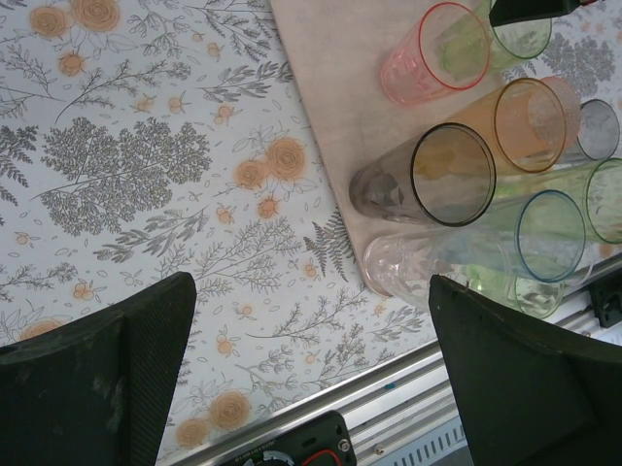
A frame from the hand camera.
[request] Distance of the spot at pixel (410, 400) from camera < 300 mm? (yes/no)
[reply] no
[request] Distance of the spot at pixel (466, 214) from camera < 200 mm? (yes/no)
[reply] no
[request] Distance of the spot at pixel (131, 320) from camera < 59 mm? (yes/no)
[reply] no
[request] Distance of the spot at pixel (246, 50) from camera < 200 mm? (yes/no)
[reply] no
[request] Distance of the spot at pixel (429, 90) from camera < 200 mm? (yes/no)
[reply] no
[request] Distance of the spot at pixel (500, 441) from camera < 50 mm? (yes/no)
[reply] no
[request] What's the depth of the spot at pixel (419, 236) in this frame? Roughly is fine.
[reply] The spot at pixel (419, 236) sits about 339 mm away.
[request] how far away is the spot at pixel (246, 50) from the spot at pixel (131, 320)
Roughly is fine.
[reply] Somewhere around 362 mm.
